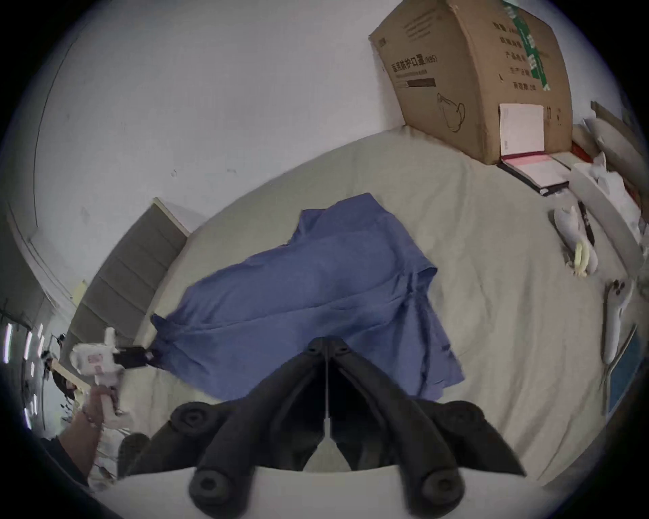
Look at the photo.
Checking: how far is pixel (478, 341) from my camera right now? 0.157 meters
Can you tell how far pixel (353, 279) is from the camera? 0.287 meters
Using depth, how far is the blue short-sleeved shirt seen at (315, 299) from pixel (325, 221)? 0.177 meters
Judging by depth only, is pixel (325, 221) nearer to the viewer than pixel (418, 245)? no
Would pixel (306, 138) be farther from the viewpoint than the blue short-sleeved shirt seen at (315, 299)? yes
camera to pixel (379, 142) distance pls 0.668 meters
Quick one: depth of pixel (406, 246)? 0.273 meters
